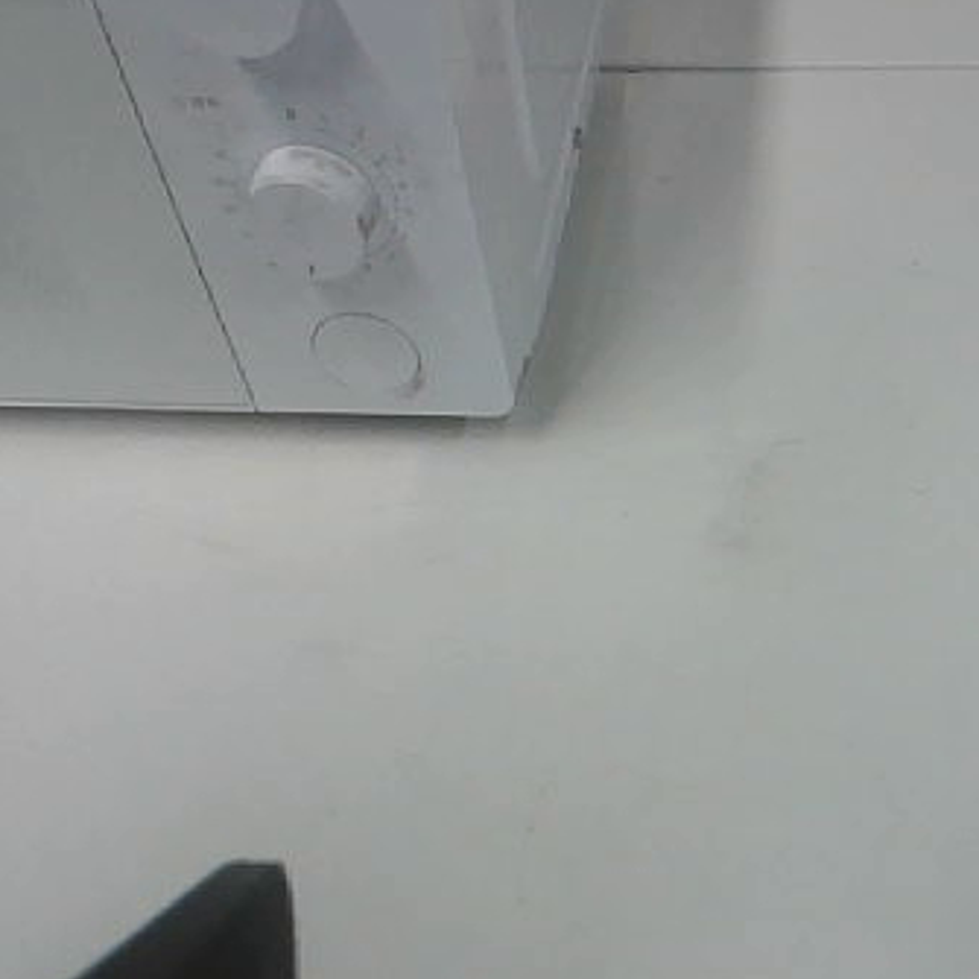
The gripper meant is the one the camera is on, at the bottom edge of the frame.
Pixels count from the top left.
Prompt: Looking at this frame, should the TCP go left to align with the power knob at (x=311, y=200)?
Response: yes

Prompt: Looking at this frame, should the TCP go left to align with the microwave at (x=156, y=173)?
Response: yes

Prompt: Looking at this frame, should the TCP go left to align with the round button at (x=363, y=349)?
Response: yes

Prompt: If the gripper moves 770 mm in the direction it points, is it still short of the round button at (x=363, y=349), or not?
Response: no

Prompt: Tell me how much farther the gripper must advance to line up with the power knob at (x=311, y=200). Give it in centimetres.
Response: 33.5 cm

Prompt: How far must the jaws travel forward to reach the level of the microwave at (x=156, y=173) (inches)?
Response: 14.1 in

